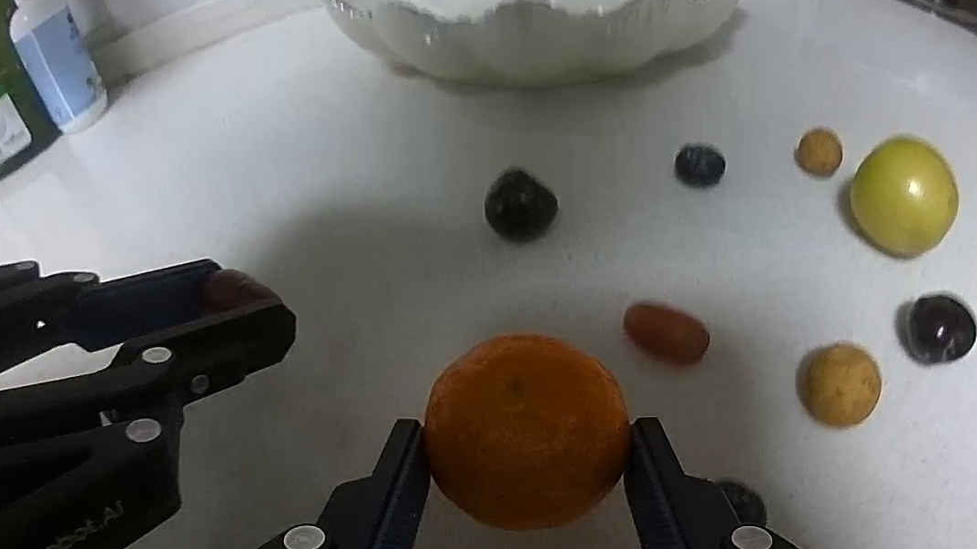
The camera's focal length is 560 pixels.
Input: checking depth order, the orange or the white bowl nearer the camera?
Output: the orange
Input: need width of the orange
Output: Around 1.6 in, I'd say.
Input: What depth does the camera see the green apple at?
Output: The depth is 7.0 in.
